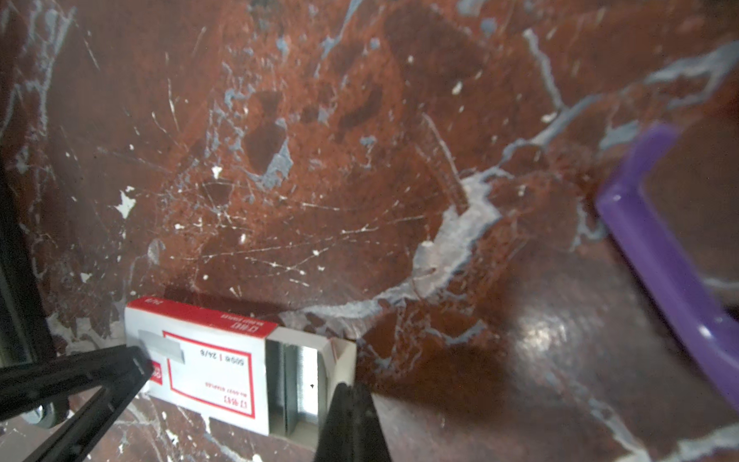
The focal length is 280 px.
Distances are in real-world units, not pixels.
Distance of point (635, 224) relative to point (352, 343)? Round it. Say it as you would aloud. eight centimetres
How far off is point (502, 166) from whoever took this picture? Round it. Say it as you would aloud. eight centimetres
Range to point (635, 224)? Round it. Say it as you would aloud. seven centimetres
